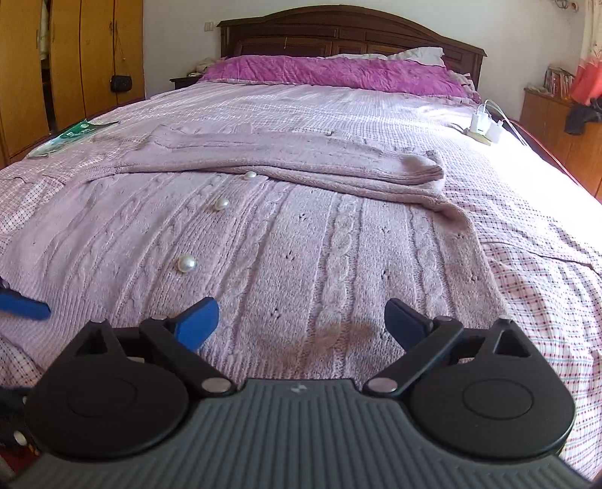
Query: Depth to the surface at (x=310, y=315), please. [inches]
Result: 6.8 inches or so.
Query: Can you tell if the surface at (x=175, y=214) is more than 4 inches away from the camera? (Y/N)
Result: Y
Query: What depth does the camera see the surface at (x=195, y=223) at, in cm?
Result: Maybe 23.2 centimeters.
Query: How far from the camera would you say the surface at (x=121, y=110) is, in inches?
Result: About 34.6 inches from the camera.
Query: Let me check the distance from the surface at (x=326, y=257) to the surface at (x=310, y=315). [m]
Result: Estimated: 0.052 meters.
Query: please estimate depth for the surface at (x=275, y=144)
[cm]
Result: About 36.7 centimeters from the camera.
